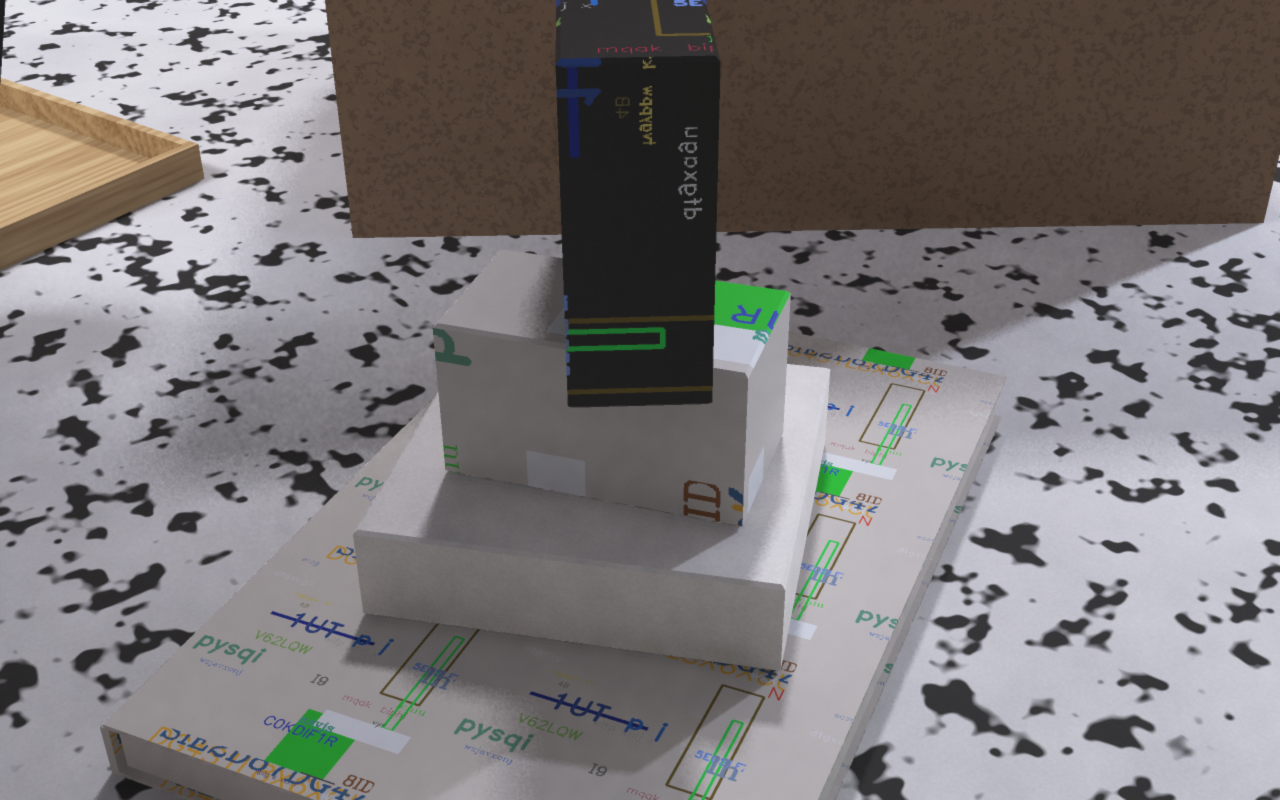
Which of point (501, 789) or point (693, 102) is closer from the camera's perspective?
point (693, 102)

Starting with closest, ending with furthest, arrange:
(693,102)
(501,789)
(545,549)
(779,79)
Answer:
(693,102)
(501,789)
(545,549)
(779,79)

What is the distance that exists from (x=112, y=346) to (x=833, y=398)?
0.685 ft

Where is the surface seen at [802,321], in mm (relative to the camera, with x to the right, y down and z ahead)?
(48, -23, 456)

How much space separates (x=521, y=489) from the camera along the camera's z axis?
1.065 feet

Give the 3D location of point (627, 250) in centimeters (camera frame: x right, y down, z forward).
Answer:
(-0.2, -2.6, 26.6)

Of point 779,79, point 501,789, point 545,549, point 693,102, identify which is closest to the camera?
point 693,102

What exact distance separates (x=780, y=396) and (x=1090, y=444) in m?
0.113

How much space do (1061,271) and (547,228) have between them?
0.538 feet

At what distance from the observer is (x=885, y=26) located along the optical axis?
47.0cm

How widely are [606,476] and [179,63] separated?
1.322ft

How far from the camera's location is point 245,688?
0.306 meters

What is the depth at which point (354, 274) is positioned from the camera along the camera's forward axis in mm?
482

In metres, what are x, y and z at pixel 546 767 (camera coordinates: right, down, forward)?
(-0.017, 0.069, 0.288)

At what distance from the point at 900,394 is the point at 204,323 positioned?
8.12 inches

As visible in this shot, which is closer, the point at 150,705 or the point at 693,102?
the point at 693,102

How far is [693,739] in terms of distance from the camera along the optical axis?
29.4cm

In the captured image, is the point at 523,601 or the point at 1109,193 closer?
the point at 523,601

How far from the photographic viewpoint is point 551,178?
0.494 meters

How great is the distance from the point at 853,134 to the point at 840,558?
192 mm

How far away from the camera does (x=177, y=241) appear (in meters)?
0.502

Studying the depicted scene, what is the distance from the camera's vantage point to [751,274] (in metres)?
0.481

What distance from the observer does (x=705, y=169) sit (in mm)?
258
